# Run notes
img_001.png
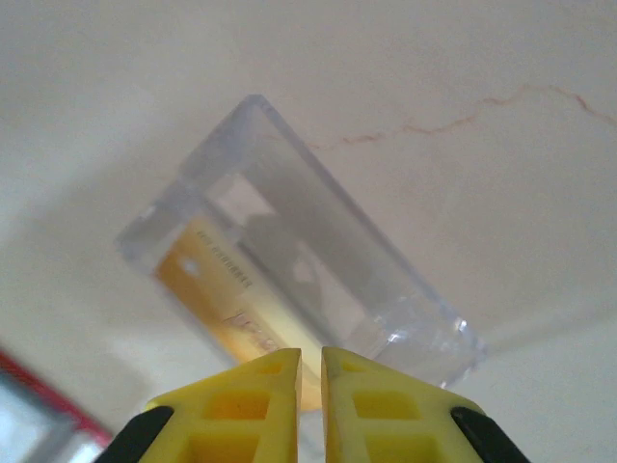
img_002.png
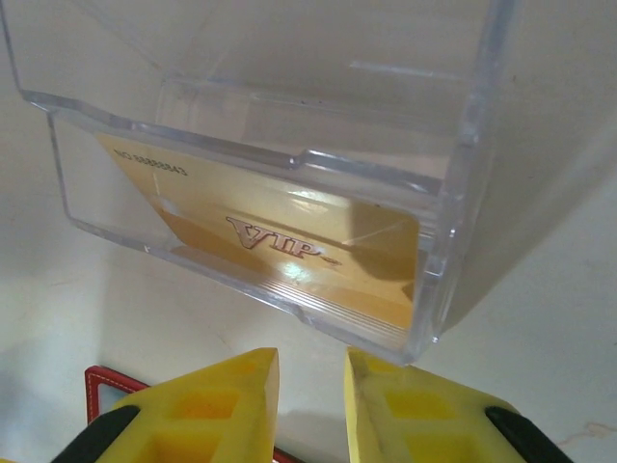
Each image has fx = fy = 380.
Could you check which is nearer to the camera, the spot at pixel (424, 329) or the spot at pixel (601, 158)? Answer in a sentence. Of the spot at pixel (601, 158) and the spot at pixel (424, 329), the one nearer the lens is the spot at pixel (601, 158).
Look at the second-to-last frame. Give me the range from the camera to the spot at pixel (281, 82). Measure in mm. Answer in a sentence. The distance between the camera and the spot at pixel (281, 82) comes out to 164 mm.
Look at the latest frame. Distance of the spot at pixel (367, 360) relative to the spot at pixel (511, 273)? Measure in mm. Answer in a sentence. The spot at pixel (367, 360) lies at a distance from the spot at pixel (511, 273) of about 48 mm.
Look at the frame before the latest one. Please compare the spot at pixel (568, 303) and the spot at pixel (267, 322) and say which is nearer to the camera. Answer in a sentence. Comparing the spot at pixel (568, 303) and the spot at pixel (267, 322), the smaller distance from the camera belongs to the spot at pixel (267, 322).
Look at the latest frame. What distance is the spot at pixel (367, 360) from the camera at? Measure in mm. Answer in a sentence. The spot at pixel (367, 360) sits 82 mm from the camera.
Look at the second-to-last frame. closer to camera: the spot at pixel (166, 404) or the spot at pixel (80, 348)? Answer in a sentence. Between the spot at pixel (166, 404) and the spot at pixel (80, 348), the lens is nearest to the spot at pixel (166, 404).
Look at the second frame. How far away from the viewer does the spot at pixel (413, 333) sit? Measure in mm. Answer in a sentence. The picture puts the spot at pixel (413, 333) at a depth of 112 mm.
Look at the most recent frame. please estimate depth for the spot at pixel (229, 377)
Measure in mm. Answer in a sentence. The distance from the camera to the spot at pixel (229, 377) is 74 mm.
